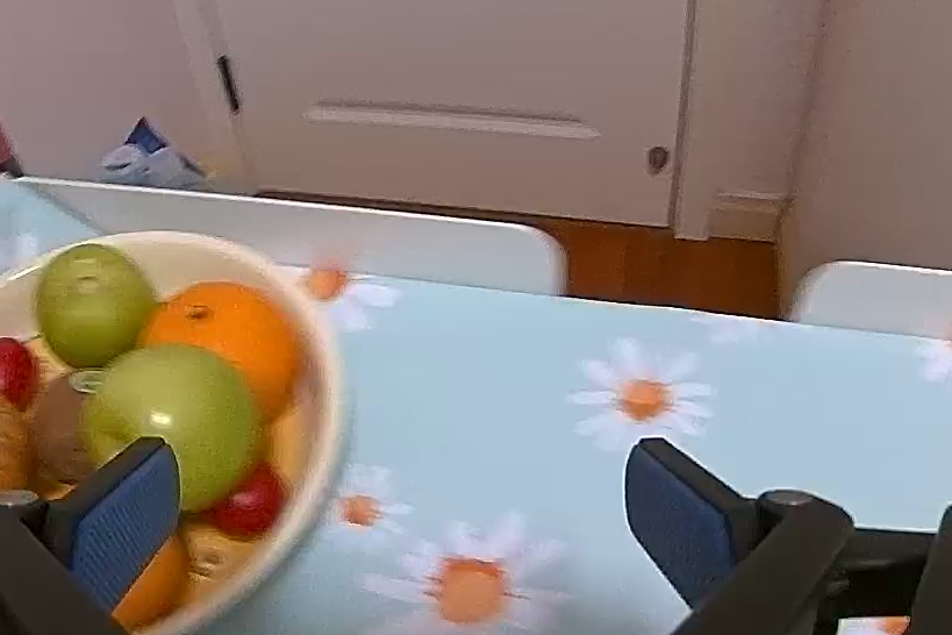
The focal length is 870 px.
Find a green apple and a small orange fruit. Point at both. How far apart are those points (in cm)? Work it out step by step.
Green apple: pixel (180, 394), depth ≈ 25.3 cm
Small orange fruit: pixel (231, 321), depth ≈ 31.2 cm
Gap in the image plane ≈ 1.8 cm
Depth gap = 31.2 - 25.3 = 5.9 cm
Straight-line distance = √(gap in the image plane² + depth gap²) = √(1.8² + 5.9²) = 6.2 cm
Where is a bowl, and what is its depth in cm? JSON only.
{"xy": [315, 405], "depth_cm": 31.4}
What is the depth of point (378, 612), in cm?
27.8
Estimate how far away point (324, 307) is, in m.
0.38
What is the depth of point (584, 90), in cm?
132.0
